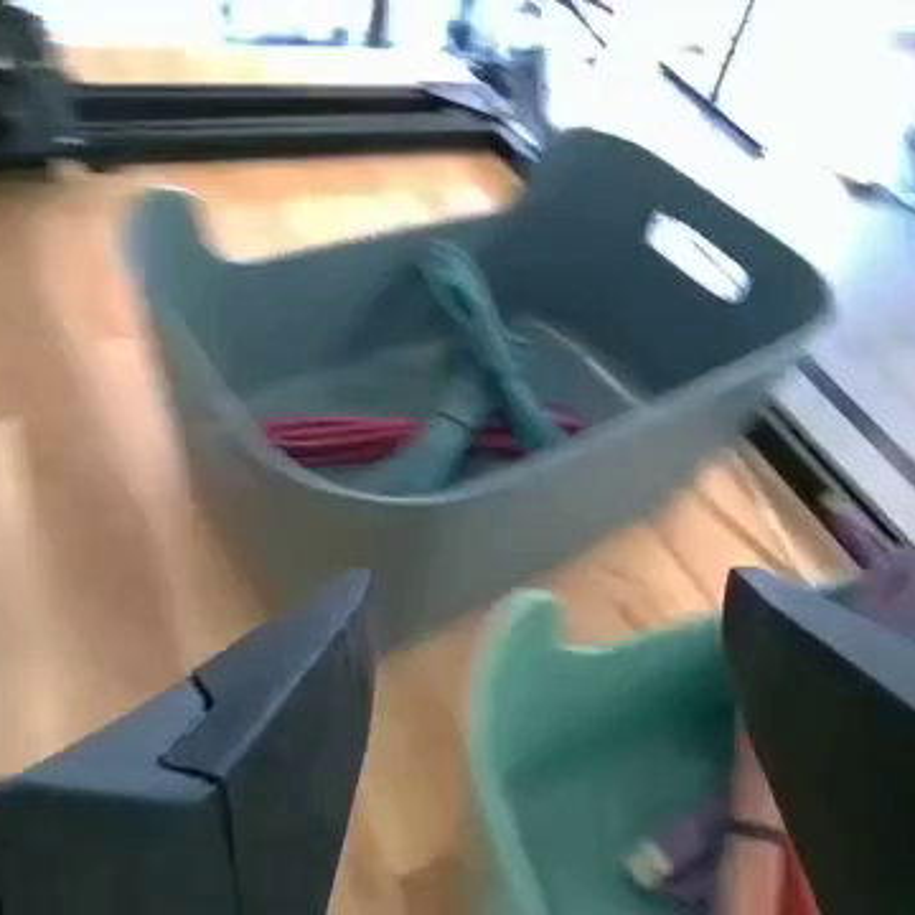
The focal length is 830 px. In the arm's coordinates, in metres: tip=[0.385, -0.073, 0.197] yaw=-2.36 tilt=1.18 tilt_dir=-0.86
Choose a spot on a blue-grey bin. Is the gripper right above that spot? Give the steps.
Blue-grey bin: pixel (471, 382)
Going straight down, the gripper lands: below the picture
Error right in the picture ≈ 0.008 m
Error up in the picture ≈ 0.258 m
Picture right, in the arm's axes = (cos(yaw), sin(yaw)) = (cos(-2.36), sin(-2.36)) = (-0.710, -0.704)
Picture up, in the arm's axes = (-sin(yaw), cos(yaw)) = (0.704, -0.710)
Move = error right · picture right + error up · picture up = 0.008 · (-0.710, -0.704) + 0.258 · (0.704, -0.710) = (0.176, -0.189) m
New position = tip + move = (0.385, -0.073) + (0.176, -0.189) = (0.561, -0.262) m
Length of the move = √(0.176² + (-0.189)²) = 0.258 m
Lined up (within 0.02 m)? 0.258 ≥ 0.02, so no
